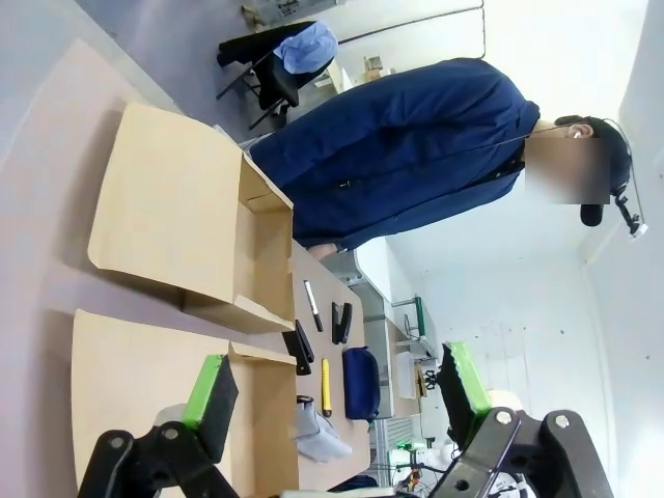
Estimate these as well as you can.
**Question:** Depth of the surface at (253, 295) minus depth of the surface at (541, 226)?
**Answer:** Approx. -9.2 ft

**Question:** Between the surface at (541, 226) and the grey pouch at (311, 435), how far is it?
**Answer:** Approx. 11.9 ft

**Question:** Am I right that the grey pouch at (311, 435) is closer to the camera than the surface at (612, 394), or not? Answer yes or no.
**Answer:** Yes

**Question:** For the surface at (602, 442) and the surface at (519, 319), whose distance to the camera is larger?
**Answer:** The surface at (519, 319)

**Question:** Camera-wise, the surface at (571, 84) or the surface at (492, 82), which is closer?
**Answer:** The surface at (492, 82)

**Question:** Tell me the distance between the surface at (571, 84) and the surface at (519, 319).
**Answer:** Approx. 7.7 ft

